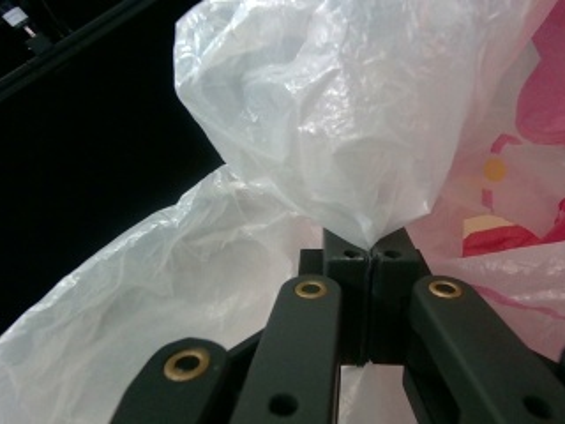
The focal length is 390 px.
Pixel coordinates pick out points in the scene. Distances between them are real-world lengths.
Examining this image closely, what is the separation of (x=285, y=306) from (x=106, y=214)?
1214 mm

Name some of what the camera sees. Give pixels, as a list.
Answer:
- bag (359,133)

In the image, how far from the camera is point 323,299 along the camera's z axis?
77 mm

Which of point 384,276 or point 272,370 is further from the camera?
point 384,276

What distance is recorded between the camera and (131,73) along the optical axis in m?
1.094

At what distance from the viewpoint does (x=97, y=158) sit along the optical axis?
3.681ft

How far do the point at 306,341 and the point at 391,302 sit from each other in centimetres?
2.9

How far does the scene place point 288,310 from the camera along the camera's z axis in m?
0.075

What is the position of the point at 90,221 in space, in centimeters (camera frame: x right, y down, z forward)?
(-55.1, 2.8, 116.3)

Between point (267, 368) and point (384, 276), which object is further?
point (384, 276)

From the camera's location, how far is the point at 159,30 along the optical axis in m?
1.086

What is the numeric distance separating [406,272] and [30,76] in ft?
3.824

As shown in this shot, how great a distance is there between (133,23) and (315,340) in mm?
1187

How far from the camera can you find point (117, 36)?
1.048 m

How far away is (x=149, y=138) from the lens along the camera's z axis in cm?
116.4

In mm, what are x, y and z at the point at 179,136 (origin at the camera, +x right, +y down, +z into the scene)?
(-310, -228, 1196)

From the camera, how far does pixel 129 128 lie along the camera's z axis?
1134mm
